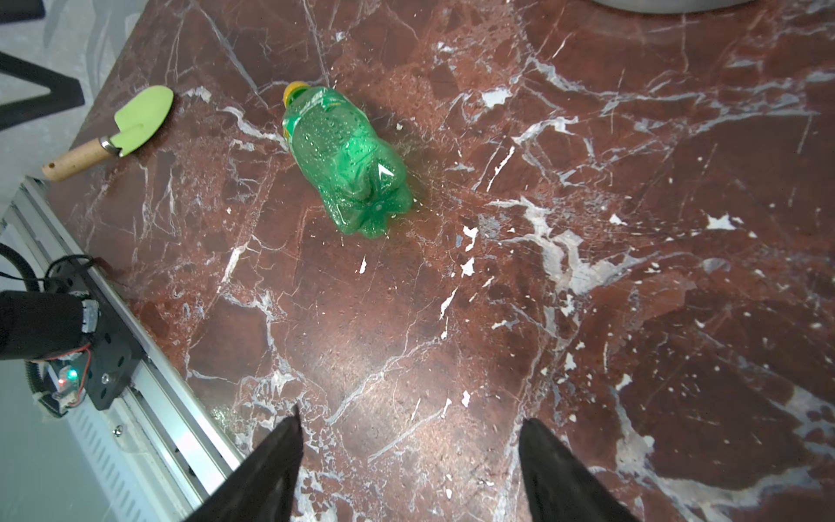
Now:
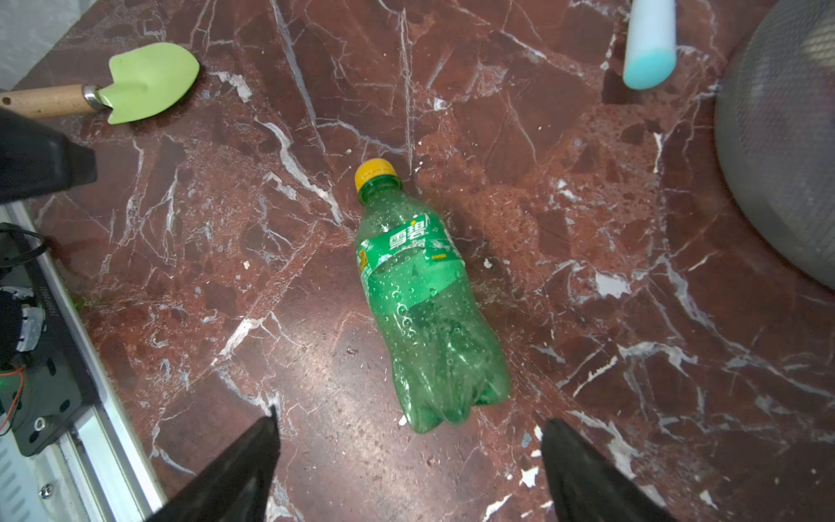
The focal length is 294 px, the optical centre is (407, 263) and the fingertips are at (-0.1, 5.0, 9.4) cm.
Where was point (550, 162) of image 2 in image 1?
[428, 33]
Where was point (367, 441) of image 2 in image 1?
[339, 295]
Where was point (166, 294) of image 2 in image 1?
[178, 257]
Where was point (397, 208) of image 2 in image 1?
[307, 95]
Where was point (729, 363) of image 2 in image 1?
[604, 109]
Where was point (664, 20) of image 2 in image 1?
out of view
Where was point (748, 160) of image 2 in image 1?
out of view
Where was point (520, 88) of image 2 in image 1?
out of view
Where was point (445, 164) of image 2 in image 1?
[353, 73]
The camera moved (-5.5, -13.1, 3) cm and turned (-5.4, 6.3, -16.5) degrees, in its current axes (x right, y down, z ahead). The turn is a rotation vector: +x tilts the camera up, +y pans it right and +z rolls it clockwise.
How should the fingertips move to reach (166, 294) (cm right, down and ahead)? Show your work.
In image 1: (178, 257)
Lens distortion: small
Without the rotation = (178, 257) rotated by (5.4, -6.3, 16.5) degrees = (134, 150)
Disparity in y = 150 - 294 = -144 px
Pixels from centre = 150 - 263 = -113 px
Depth = (focal length * move down - pixels from centre * move ahead) / disparity = (294 * (-13.1) - (-113) * 3) / (-144) = (-3851.4 - (-339)) / (-144) = -3512.4 / (-144) = 24.4 cm
Right of the camera ~ -20.0 cm
Down from the camera ~ 2.4 cm
From the fingertips = (right, down, depth) - fingertips = (-20.0, 2.4, 24.4) - (-0.1, 5.0, 9.4) = (-19.9, -2.6, 15.0) cm
Is that point where the fingertips would close? no
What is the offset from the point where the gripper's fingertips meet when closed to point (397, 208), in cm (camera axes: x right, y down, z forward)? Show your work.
In image 1: (307, 95)
Lens distortion: small
Without the rotation = (307, 95) rotated by (5.4, -6.3, 16.5) degrees = (324, 20)
Disparity in y = 20 - 208 = -188 px
Pixels from centre = 20 - 263 = -243 px
Depth = (focal length * move down - pixels from centre * move ahead) / disparity = (294 * (-13.1) - (-243) * 3) / (-188) = (-3851.4 - (-729)) / (-188) = -3122.4 / (-188) = 16.6 cm
Right of the camera ~ -0.6 cm
Down from the camera ~ -2.9 cm
From the fingertips = (right, down, depth) - fingertips = (-0.6, -2.9, 16.6) - (-0.1, 5.0, 9.4) = (-0.5, -7.9, 7.2) cm
Is that point where the fingertips would close? no
